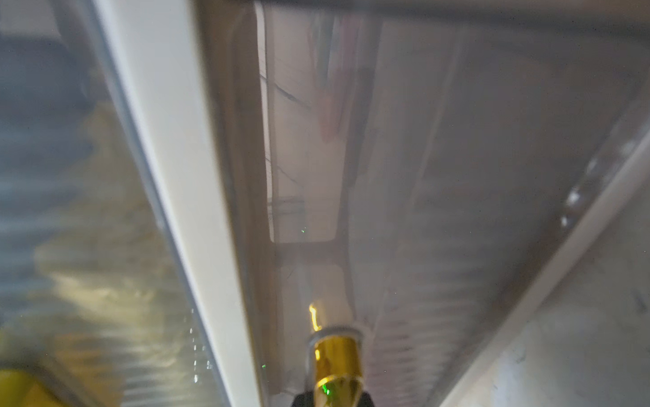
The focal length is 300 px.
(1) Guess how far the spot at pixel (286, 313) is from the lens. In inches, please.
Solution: Approx. 3.1 in.
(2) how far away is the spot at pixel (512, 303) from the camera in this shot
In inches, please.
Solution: Approx. 3.2 in.
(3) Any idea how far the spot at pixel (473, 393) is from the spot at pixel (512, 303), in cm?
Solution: Approx. 4.8 cm.
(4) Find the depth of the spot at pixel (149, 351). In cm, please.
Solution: Approx. 8.1 cm.
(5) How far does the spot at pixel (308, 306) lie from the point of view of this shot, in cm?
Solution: Approx. 7.7 cm.
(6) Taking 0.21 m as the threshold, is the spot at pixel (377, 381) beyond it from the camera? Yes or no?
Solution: No.
